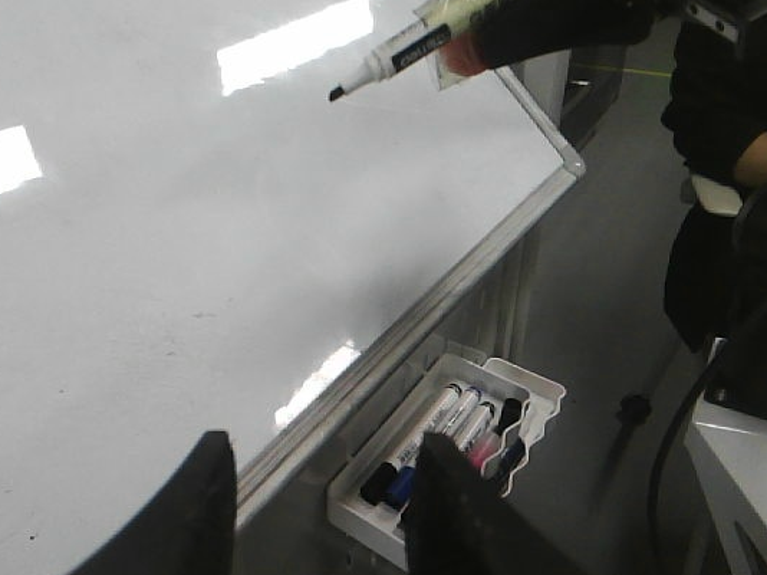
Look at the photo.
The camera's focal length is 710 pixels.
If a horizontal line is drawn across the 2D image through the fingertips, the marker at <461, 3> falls above it.
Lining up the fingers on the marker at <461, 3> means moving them 6.1cm right and 7.6cm up.
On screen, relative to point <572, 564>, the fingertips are higher.
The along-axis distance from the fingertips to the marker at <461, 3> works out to 21.9cm.
